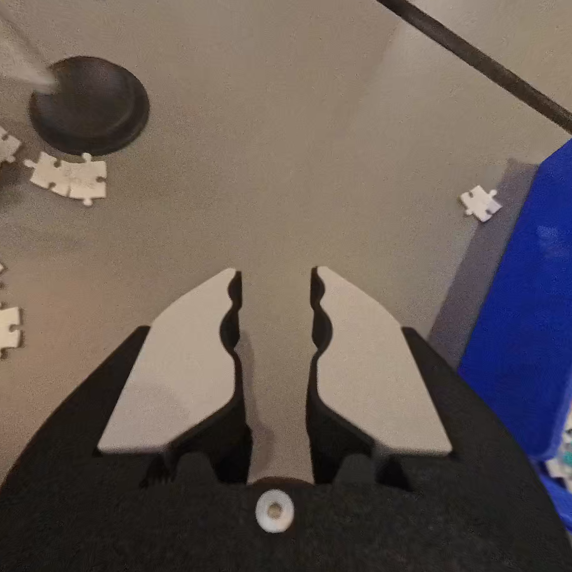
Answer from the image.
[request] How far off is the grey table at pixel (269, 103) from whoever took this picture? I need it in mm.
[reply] I'd estimate 283 millimetres.
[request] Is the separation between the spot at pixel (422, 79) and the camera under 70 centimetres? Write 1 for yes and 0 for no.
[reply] 1
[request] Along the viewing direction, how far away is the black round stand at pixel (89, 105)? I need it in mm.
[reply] Close to 243 millimetres.
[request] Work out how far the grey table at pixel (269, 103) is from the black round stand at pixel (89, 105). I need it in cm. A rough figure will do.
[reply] Approximately 14 centimetres.
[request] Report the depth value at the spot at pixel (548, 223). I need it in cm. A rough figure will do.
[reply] Depth: 23 centimetres.
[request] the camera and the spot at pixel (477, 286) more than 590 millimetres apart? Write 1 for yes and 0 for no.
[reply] 0
